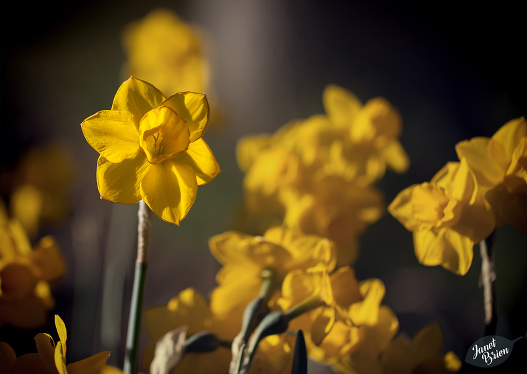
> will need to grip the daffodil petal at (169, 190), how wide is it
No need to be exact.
Somewhere near 3 cm.
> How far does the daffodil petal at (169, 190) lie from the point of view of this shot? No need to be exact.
Roughly 25 cm from the viewpoint.
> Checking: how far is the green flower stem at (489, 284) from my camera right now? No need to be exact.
Close to 28 cm.
